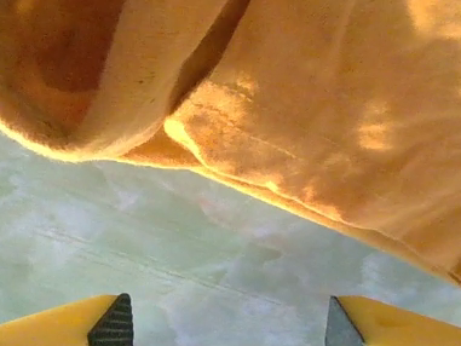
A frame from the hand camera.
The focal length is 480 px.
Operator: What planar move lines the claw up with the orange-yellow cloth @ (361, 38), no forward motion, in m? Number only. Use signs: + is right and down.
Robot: [0.030, -0.040]
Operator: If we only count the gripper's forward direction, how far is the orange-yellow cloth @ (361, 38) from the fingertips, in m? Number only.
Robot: 0.038
